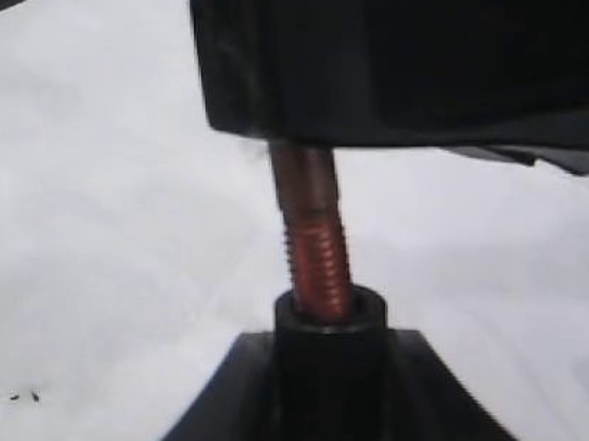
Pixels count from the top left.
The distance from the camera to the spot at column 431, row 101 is 86 millimetres.
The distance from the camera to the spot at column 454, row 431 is 84 millimetres.
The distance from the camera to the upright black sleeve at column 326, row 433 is 104 millimetres.
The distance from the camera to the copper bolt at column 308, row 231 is 100 millimetres.
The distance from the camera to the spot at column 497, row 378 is 459 millimetres.
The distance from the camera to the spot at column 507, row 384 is 457 millimetres.
